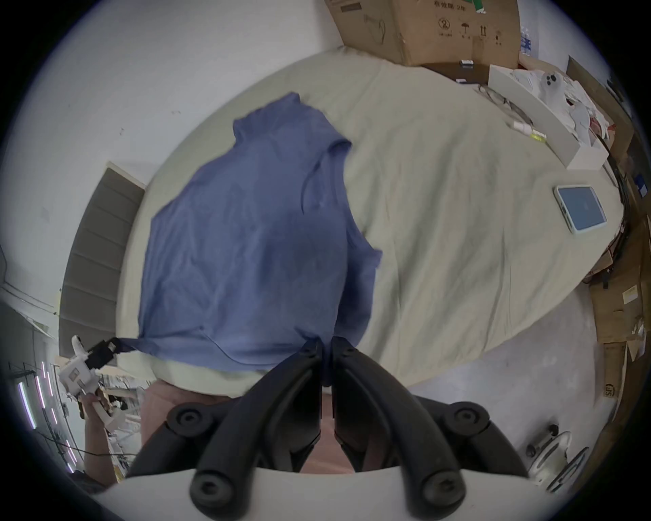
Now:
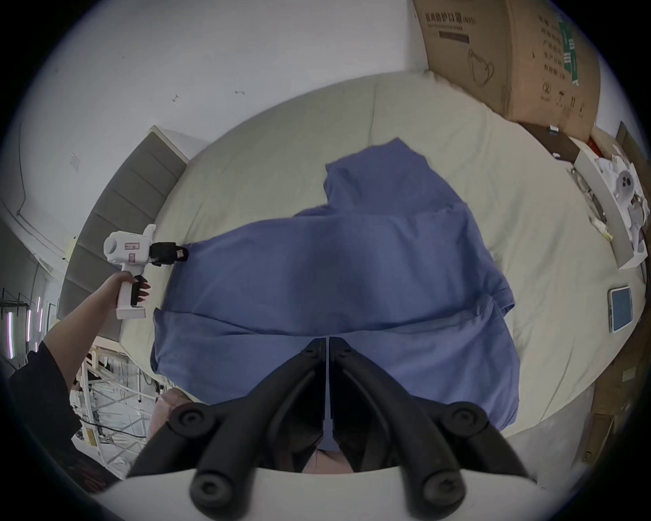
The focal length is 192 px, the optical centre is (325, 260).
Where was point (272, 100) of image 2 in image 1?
[206, 112]
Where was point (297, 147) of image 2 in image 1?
[217, 149]
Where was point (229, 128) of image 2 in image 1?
[175, 147]
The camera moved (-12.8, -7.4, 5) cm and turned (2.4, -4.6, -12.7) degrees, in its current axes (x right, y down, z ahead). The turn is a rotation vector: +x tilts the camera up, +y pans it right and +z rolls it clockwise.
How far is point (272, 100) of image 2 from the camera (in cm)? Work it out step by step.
Match in image 1: (206, 112)
Lens distortion: too large to triangulate
Depth ~ 72.9 cm
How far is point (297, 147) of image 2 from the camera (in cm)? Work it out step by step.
Match in image 1: (217, 149)
Lens distortion: too large to triangulate
Depth ~ 42.8 cm
